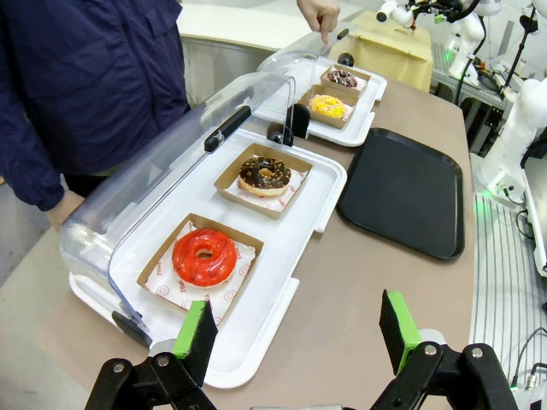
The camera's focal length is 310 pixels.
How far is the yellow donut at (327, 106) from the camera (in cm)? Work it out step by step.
Physical size: about 9.3 cm
Edge pixels: (311, 100), (346, 111)
Size in the image = sqrt((346 - 311)^2 + (111 - 100)^2) = 37 px
Distance = focal length * physical size / size in the image = 310 * 9.3 / 37 = 77.9 cm
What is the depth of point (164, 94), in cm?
62.7
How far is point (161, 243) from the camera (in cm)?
46.8
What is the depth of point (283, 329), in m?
0.396
